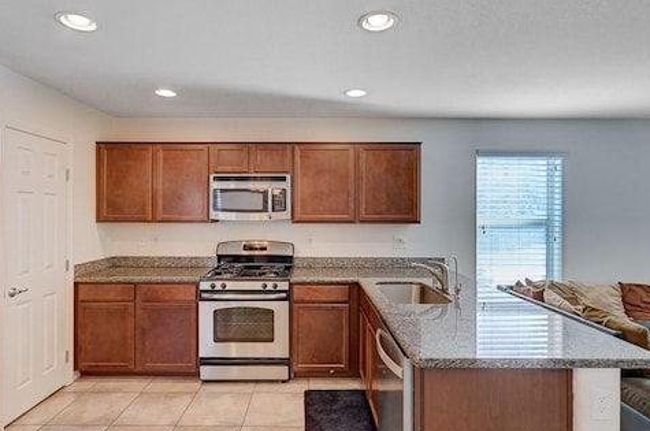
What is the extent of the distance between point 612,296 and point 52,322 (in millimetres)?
4907

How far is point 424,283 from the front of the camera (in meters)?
3.15

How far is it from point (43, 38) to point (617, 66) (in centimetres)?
358

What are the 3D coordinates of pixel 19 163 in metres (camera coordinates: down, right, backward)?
(-0.37, -2.17, -2.66)

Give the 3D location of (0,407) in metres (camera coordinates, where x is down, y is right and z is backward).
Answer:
(1.27, -2.15, -2.48)

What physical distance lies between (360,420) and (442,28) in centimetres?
256

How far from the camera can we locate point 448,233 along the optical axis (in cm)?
427

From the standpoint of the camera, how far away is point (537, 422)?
1577 millimetres

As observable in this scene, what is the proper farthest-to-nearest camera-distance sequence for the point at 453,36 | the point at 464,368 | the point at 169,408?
1. the point at 169,408
2. the point at 453,36
3. the point at 464,368

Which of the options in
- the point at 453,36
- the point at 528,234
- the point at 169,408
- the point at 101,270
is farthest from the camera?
the point at 528,234

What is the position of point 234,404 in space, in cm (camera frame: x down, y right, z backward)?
(145, -71, -304)

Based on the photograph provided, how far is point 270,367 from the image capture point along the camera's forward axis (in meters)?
3.43

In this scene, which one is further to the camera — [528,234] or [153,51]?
[528,234]

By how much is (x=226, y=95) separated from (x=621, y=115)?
3.87 metres

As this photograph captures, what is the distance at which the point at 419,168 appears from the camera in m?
3.90

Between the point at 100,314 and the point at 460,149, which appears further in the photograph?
the point at 460,149

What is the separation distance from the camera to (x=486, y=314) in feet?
7.23

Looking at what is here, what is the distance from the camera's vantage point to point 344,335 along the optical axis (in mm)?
3510

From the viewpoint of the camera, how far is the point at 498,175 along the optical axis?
434 centimetres

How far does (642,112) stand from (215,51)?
4.09 m

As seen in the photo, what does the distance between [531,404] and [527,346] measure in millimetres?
211

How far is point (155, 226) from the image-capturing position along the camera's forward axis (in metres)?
4.00

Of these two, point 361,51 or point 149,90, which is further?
point 149,90
